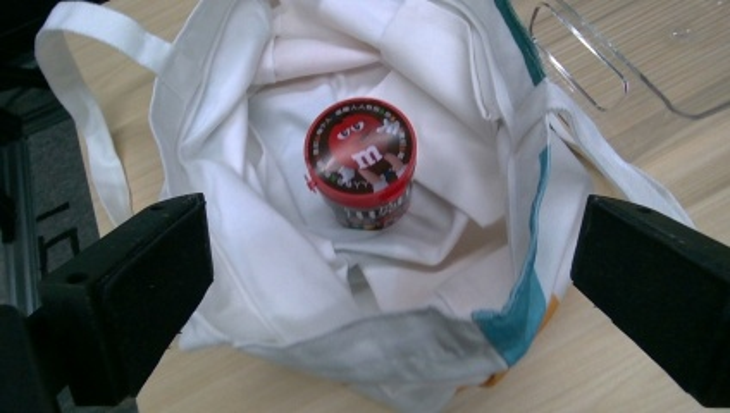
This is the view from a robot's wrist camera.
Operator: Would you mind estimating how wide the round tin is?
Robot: 6.1 cm
